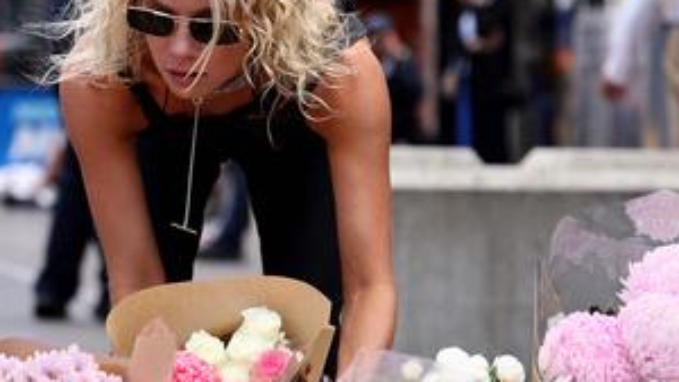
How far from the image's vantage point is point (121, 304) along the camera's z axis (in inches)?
313

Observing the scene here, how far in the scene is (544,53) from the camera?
185ft

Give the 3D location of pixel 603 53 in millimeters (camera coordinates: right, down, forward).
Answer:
(2011, -1053, 40157)

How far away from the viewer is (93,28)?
9075 millimetres

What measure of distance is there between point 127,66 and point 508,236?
31.8 ft

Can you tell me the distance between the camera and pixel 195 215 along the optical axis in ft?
33.6

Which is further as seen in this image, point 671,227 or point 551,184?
point 551,184

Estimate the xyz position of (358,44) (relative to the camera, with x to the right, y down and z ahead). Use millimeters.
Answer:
(35, -265, 9455)

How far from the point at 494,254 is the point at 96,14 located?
9.93m

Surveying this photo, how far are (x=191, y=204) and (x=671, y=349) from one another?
2.80m

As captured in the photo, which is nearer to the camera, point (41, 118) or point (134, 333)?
point (134, 333)

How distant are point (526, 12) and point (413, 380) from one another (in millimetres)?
52981

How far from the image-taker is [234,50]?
8.73 meters

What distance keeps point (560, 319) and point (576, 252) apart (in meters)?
0.31

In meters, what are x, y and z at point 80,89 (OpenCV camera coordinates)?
(-0.46, -0.18, 9.40)

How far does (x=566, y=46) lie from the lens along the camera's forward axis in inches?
2099

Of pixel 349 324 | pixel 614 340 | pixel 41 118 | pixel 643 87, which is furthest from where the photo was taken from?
pixel 41 118

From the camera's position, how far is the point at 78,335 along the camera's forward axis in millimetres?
20885

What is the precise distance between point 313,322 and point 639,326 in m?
0.67

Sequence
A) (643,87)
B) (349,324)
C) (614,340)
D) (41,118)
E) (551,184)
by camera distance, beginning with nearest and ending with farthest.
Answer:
1. (614,340)
2. (349,324)
3. (551,184)
4. (643,87)
5. (41,118)

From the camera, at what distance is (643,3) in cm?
2060

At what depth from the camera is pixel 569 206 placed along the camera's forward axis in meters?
18.9

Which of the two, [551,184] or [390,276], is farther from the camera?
[551,184]
